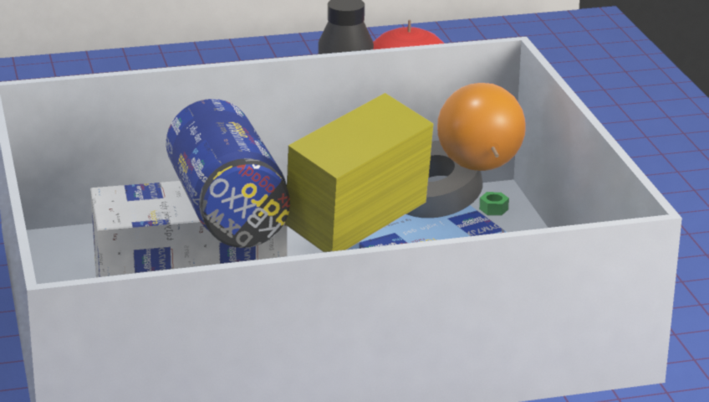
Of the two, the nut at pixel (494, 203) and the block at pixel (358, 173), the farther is the nut.
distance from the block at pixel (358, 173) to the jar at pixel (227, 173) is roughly 8 centimeters
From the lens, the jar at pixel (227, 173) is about 116 centimeters away.
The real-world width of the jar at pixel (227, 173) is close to 6 centimeters.
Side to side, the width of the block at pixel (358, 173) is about 10 centimeters.
